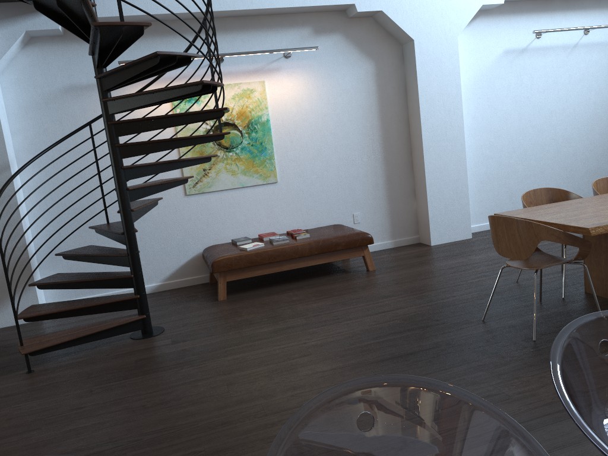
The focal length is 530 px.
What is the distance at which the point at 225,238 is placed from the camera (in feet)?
20.6

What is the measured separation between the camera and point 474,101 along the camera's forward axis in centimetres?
700

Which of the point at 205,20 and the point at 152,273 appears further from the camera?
the point at 152,273

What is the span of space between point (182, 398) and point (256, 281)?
2.72 metres

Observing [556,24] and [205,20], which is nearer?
[205,20]

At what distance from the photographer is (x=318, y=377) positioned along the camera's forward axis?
3399mm

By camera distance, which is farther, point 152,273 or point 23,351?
point 152,273

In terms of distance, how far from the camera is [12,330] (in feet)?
17.4

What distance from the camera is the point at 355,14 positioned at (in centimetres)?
622

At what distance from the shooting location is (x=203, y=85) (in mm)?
4046

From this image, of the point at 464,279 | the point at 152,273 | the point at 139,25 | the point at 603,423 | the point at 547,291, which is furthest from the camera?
the point at 152,273

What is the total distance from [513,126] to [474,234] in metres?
1.61

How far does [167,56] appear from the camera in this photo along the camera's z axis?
3718mm

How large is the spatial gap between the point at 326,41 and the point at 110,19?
244cm

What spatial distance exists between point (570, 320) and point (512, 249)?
720mm

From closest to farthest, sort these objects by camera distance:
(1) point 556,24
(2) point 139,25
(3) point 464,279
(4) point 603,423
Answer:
1. (4) point 603,423
2. (2) point 139,25
3. (3) point 464,279
4. (1) point 556,24

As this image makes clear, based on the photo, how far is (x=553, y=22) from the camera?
7195mm

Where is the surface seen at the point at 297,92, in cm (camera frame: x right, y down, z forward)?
(-8, -162, 631)

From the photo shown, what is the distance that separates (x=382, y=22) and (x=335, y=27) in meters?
0.59

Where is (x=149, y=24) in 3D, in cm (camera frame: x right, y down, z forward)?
(-104, -137, 355)

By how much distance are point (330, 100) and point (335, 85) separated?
20 centimetres

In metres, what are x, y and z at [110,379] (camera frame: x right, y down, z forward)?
(-1.39, 1.09, 3.79)

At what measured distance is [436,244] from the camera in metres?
6.75
